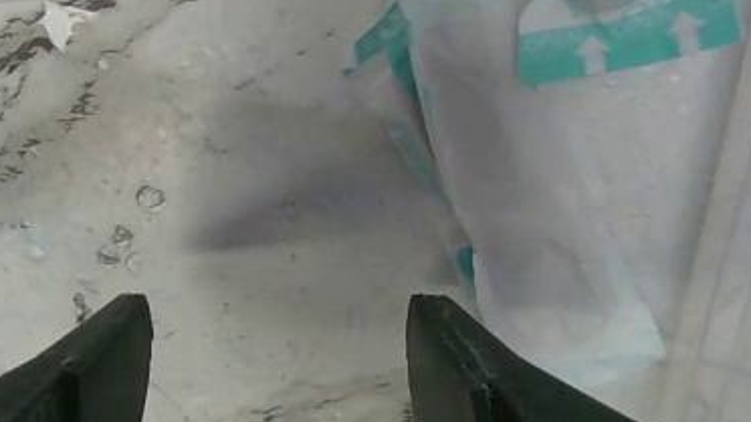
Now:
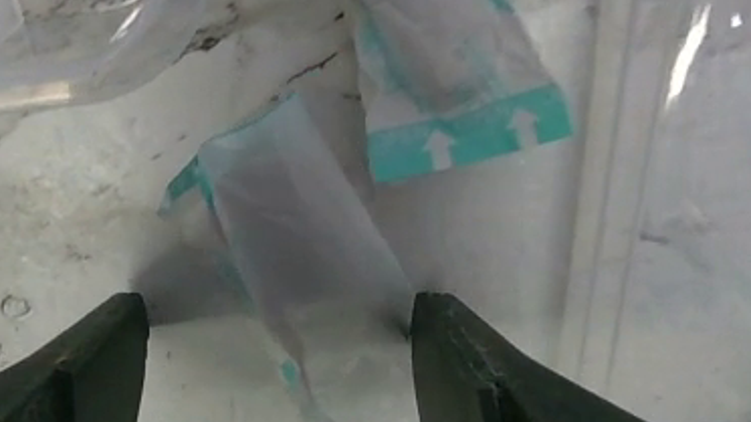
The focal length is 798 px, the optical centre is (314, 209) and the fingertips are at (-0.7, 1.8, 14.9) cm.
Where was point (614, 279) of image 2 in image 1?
out of view
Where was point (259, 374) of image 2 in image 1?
[380, 282]
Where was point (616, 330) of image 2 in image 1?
out of view
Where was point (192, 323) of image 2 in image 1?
[321, 224]
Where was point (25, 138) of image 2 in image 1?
[176, 27]
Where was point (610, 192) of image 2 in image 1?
out of view
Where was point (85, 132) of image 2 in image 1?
[234, 23]
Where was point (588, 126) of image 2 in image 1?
[749, 43]
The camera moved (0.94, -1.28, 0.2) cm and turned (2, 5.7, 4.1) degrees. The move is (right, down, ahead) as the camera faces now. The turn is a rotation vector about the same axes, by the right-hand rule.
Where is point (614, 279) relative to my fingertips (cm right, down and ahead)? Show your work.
In image 1: out of view, so can't triangulate
Estimated depth ≈ 14.7 cm
Right of the camera = (x - centre x) × depth / focal length = (614 - 314) × 14.7 / 798 = 5.5 cm
Down from the camera = (y - centre y) × depth / focal length = (279 - 209) × 14.7 / 798 = 1.3 cm
Offset = (right, down, depth) - fingertips = (5.5, 1.3, 14.7) - (-0.7, 1.8, 14.9) = (6.2, -0.5, -0.2) cm
Is that point where the fingertips would close? no
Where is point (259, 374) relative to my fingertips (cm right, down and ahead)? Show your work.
In image 1: (380, 282)
Lens distortion: small
Corrected for the turn = (380, 282) rotated by (-2, -5.7, -4.1) degrees = (307, 308)
Disparity in y = 308 - 374 = -66 px
Pixels from centre = 308 - 209 = 99 px
Depth = (focal length × move down - pixels from centre × move ahead) / disparity = (798 × (-1.28) - 99 × 0.2) / (-66) = (-1021.44 - 19.8) / (-66) = -1041.24 / (-66) = 15.8 cm
Right of the camera = (x - centre x) × depth / focal length = (259 - 314) × 15.8 / 798 = -1.1 cm
Down from the camera = (y - centre y) × depth / focal length = (374 - 209) × 15.8 / 798 = 3.3 cm
Offset = (right, down, depth) - fingertips = (-1.1, 3.3, 15.8) - (-0.7, 1.8, 14.9) = (-0.4, 1.5, 0.9) cm
Is that point where the fingertips would close? maybe
